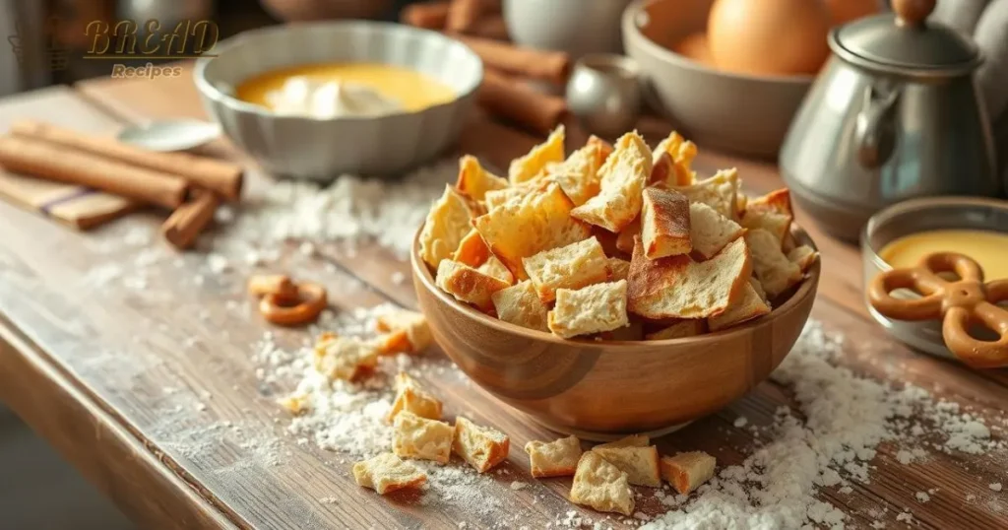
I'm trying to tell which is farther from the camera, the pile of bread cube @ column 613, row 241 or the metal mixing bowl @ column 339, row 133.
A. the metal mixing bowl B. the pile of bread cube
A
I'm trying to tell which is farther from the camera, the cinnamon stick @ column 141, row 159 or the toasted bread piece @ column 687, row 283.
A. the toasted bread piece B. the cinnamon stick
B
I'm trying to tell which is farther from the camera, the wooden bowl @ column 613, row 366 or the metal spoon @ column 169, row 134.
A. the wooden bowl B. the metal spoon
B
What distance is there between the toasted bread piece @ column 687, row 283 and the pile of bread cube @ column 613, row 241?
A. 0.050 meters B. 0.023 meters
A
